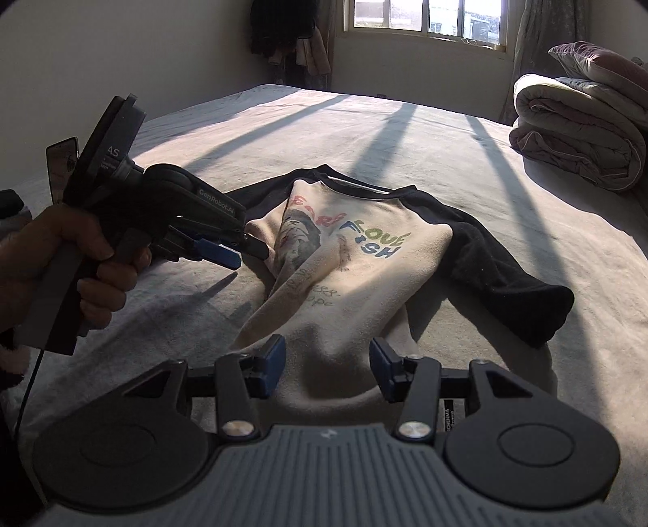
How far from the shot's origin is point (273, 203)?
0.42 m

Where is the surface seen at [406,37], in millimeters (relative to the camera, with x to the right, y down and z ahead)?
(664, -1916, 1892)

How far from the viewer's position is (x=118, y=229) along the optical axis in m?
0.18

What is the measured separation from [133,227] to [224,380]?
168 millimetres

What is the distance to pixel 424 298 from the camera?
0.29 meters

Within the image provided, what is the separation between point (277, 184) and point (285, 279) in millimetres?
236

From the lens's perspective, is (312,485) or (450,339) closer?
(312,485)

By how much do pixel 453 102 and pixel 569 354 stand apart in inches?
96.01

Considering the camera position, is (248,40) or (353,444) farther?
(248,40)

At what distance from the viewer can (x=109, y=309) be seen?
0.18m

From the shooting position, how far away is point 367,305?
0.23 metres

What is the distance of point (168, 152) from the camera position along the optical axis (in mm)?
676

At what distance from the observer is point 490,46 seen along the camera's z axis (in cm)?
167.7

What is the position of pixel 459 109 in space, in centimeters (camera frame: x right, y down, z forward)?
(108.1, -129.5, 203.9)

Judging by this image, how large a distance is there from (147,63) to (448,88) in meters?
2.25

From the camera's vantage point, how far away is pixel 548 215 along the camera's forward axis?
43.9 centimetres

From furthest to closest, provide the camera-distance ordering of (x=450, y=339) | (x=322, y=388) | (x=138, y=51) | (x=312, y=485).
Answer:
(x=138, y=51) > (x=450, y=339) > (x=322, y=388) > (x=312, y=485)

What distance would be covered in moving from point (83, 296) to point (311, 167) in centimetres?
47.1

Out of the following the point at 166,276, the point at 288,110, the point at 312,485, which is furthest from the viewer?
the point at 288,110

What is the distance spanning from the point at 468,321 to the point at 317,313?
14.6 centimetres

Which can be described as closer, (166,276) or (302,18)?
(166,276)

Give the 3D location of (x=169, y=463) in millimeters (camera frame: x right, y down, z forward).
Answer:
(-30, 37, 42)

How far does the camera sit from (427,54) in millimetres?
1903
